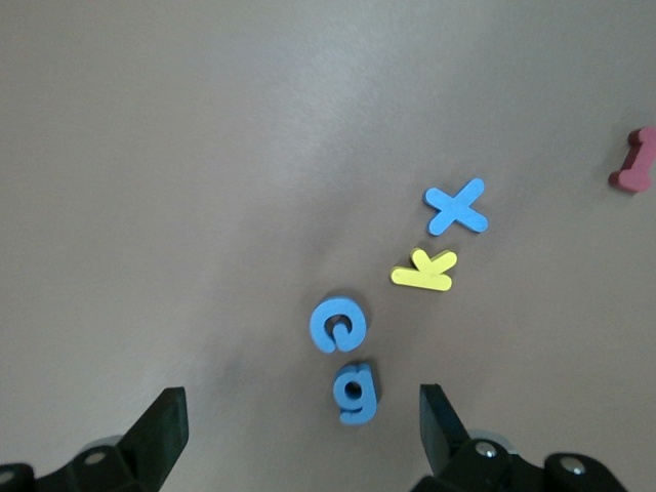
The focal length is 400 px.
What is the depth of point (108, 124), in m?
0.218
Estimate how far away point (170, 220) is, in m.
0.225
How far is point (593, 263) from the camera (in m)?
0.222
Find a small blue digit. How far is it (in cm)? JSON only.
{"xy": [354, 390], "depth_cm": 23.6}
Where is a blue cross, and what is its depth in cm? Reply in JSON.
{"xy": [454, 209], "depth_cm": 21.3}
